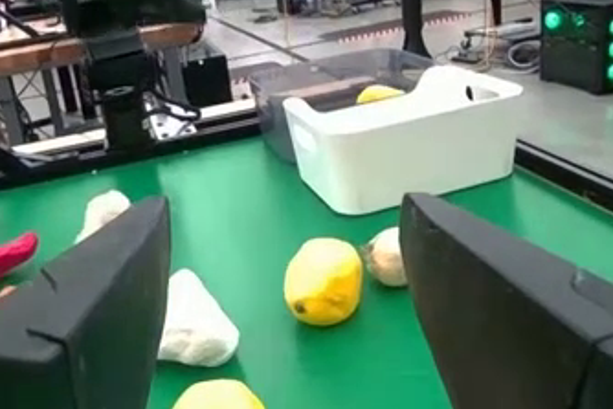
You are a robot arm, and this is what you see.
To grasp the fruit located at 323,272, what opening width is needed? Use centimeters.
The width across the fruit located at 323,272 works out to 4.9 centimeters.
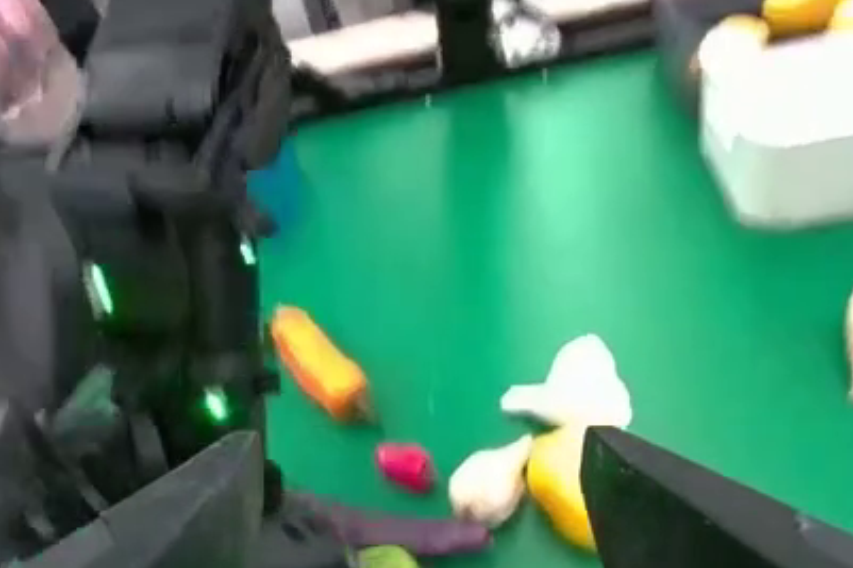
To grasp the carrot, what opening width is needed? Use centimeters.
The width across the carrot works out to 3.8 centimeters.
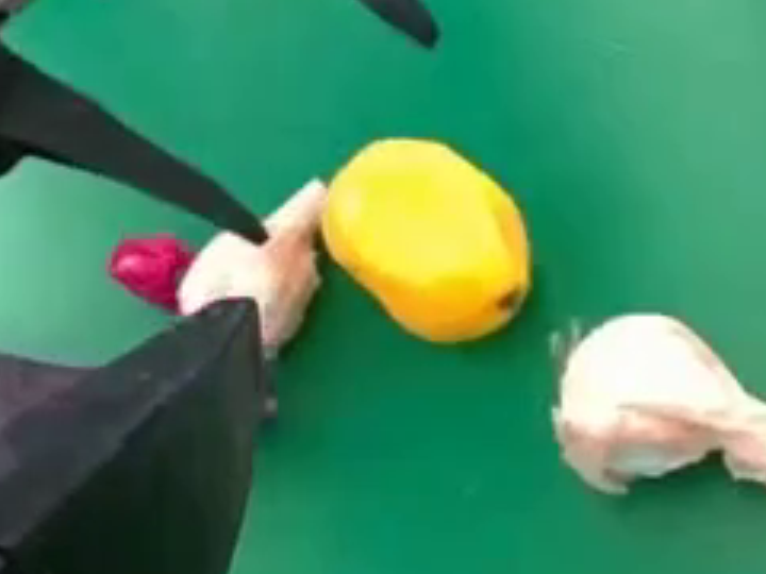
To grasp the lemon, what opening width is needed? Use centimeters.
The width across the lemon works out to 4.5 centimeters.
